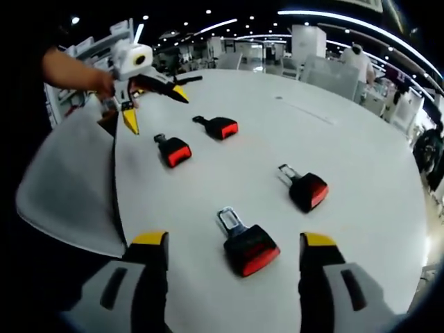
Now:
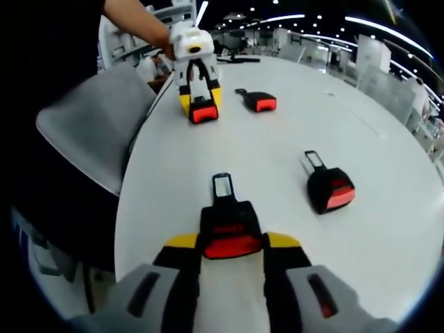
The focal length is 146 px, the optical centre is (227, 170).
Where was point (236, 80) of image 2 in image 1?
[188, 107]
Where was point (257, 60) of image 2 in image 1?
[199, 78]
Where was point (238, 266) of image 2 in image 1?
[267, 274]
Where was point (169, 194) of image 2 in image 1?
[181, 242]
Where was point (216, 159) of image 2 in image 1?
[207, 197]
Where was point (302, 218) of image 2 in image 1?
[296, 221]
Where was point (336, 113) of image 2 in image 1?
[290, 116]
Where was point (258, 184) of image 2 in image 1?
[252, 207]
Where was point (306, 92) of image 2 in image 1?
[257, 102]
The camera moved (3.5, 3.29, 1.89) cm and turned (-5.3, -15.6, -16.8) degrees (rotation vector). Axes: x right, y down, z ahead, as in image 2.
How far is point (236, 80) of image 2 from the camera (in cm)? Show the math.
In image 1: (188, 107)
Lens distortion: too large to triangulate
Depth by eye ≈ 46.5 cm
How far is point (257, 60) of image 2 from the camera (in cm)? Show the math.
In image 1: (199, 78)
Lens distortion: too large to triangulate
Depth by eye ≈ 80.4 cm
